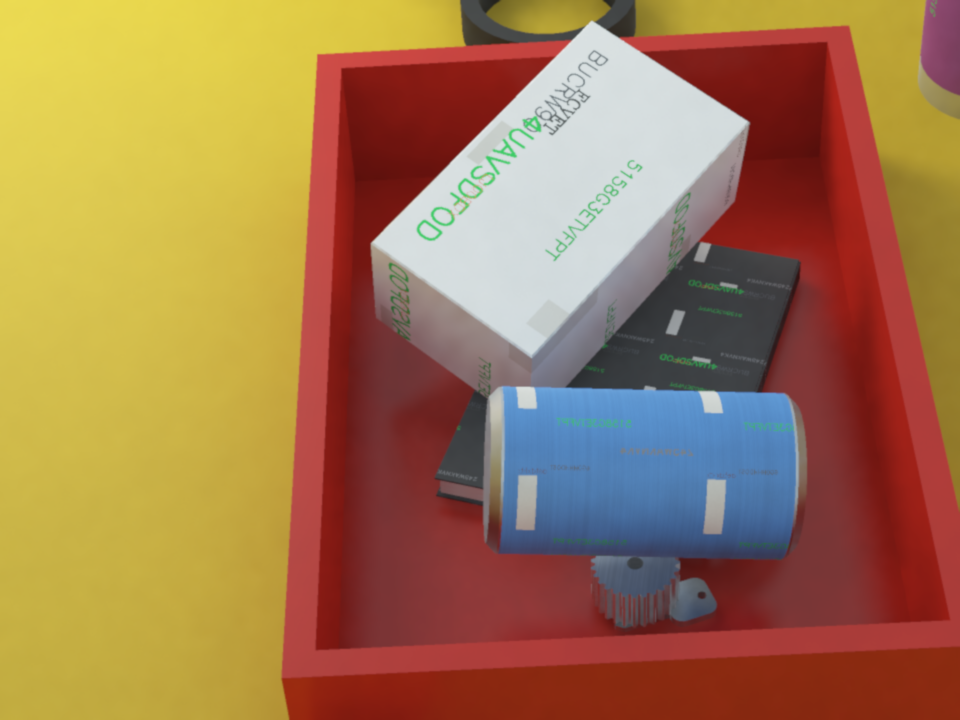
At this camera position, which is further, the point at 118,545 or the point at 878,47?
the point at 878,47

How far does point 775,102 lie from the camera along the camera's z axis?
1.102m

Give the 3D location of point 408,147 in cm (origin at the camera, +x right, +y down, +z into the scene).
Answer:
(-3.6, -10.7, 111.8)

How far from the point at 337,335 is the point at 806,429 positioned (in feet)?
0.699

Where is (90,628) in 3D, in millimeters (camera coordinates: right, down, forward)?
(-164, 113, 939)

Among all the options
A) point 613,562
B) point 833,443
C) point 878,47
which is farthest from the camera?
point 878,47

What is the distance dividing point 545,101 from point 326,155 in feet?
0.364

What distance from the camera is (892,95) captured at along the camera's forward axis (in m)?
1.164

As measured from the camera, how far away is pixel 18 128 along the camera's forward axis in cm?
118.4

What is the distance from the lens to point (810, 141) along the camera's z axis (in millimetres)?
1120

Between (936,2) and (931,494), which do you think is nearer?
(931,494)

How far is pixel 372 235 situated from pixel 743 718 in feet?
1.181

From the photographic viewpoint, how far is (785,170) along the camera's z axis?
1.121m

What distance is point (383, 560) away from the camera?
0.953m

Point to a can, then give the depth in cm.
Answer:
[643, 473], 85.1 cm

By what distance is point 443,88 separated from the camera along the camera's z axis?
1093 millimetres

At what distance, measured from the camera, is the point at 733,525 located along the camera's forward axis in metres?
0.858

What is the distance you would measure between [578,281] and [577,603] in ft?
0.447
